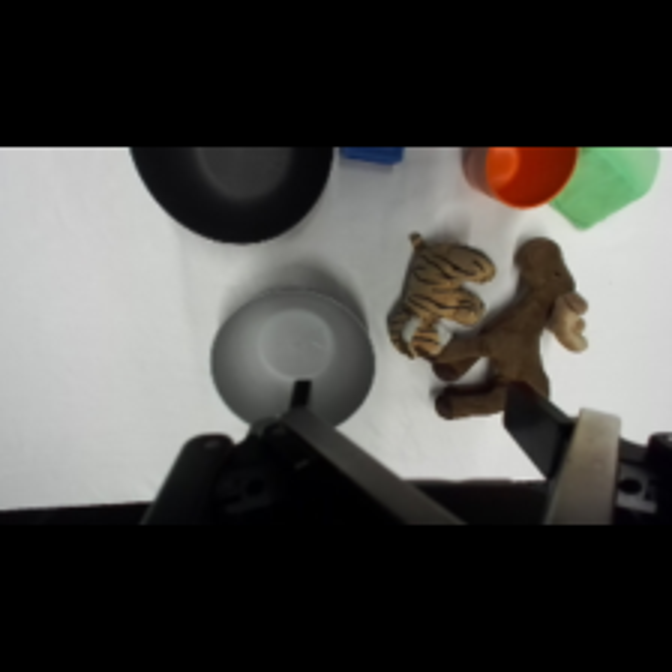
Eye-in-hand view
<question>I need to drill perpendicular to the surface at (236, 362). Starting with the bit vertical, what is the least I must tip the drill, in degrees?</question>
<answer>54</answer>
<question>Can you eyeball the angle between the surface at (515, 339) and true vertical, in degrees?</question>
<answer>69</answer>
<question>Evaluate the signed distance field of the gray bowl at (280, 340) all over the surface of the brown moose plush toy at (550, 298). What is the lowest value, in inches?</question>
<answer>3</answer>
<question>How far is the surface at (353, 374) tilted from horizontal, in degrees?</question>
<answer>49</answer>
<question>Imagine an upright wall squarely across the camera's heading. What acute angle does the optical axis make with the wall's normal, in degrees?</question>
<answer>70</answer>
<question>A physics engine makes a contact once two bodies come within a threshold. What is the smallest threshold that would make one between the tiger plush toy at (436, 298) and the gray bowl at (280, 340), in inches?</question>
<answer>1</answer>
